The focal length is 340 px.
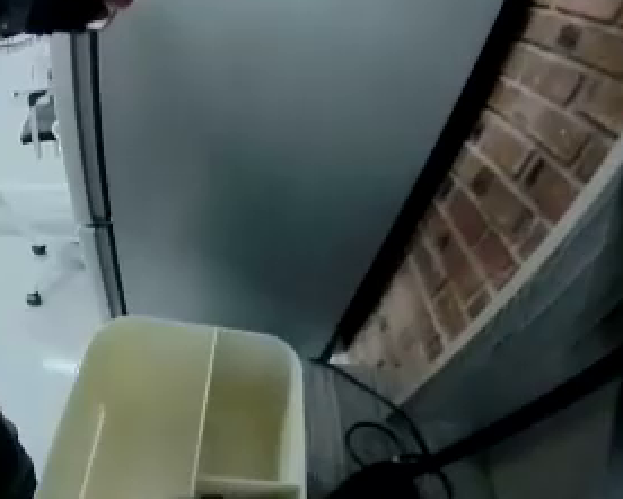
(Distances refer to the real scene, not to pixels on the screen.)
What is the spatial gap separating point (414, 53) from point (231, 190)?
32.9 cm

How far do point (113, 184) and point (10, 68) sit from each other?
125.51 inches

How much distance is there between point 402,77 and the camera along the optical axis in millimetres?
465

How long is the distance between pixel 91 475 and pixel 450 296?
0.536 m

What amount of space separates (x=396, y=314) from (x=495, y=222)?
29.3 centimetres

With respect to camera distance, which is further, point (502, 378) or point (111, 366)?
point (502, 378)

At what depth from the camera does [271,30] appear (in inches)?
16.15

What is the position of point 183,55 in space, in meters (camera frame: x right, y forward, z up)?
(-0.154, 0.411, 0.257)

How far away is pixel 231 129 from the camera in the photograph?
0.483 meters

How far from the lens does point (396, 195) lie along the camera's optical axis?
58.5 centimetres

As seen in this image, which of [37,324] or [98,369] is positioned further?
[37,324]

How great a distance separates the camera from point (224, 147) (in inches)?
19.60

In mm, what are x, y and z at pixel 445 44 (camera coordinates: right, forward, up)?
(181, 438, 281)

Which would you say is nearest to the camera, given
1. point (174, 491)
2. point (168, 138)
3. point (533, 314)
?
point (174, 491)

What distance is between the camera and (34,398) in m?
0.819

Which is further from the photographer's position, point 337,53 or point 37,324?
point 37,324

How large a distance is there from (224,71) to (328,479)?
1.650 feet

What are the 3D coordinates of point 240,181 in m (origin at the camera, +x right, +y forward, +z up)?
(-0.109, 0.537, 0.109)

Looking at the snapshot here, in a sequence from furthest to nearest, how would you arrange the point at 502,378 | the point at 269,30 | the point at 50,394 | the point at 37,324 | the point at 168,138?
the point at 37,324, the point at 50,394, the point at 168,138, the point at 269,30, the point at 502,378

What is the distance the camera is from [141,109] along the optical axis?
44.1 centimetres

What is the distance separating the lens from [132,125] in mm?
451

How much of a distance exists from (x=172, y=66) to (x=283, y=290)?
0.448 meters

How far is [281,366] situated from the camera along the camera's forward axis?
24.8 centimetres
